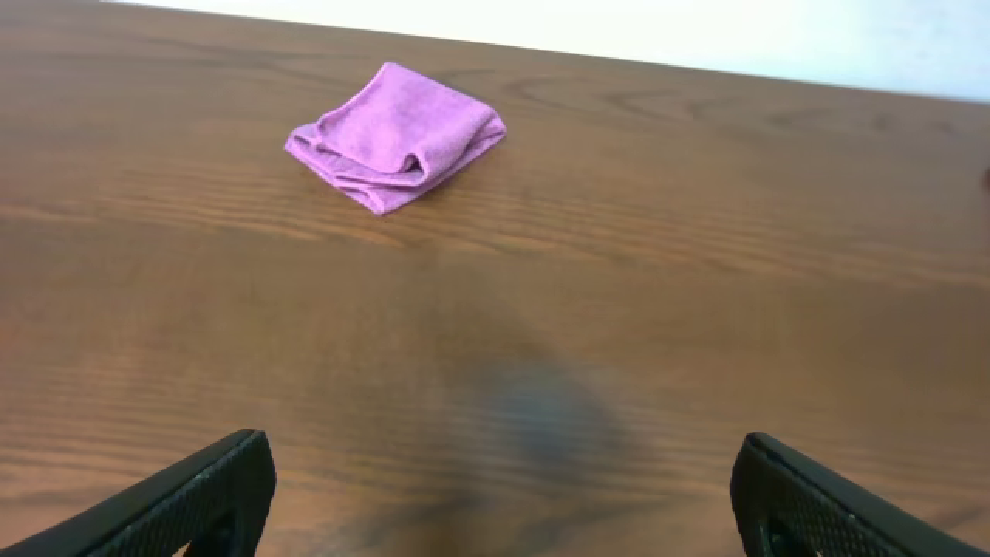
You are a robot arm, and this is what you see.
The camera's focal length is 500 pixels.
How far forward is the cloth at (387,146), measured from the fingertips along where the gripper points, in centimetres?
~34.0 centimetres
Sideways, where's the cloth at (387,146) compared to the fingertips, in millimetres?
Left by 90 millimetres
